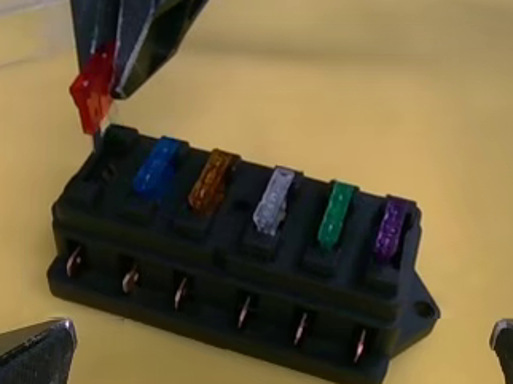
Q1. Please report the distance between the lens and the black fuse box. Report lengths in m. Roughly is fine. Tell me briefly.
A1. Depth: 0.15 metres.

